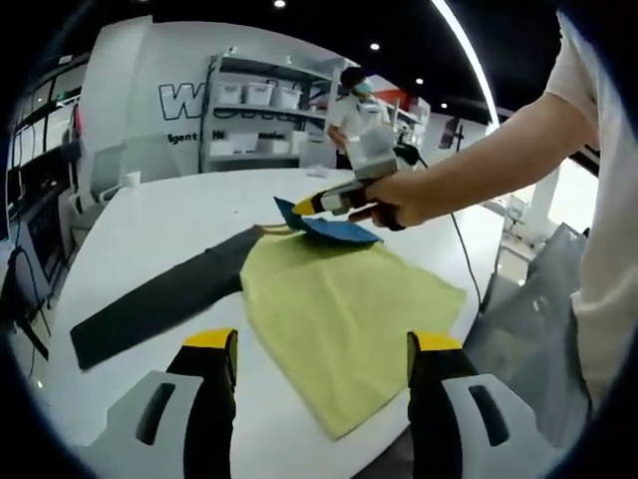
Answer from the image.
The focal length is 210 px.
Measured from the camera, the template at column 159, row 299 is 23.6 cm away.
Measured from the camera, the white table at column 150, row 225 is 41.4 cm away.
Measured from the camera, the spot at column 463, row 213 is 103.4 cm away.
Measured from the camera, the garment stand shelves at column 254, row 120 is 240.8 cm away.
Measured from the camera, the spot at column 267, row 242 is 43.0 cm away.
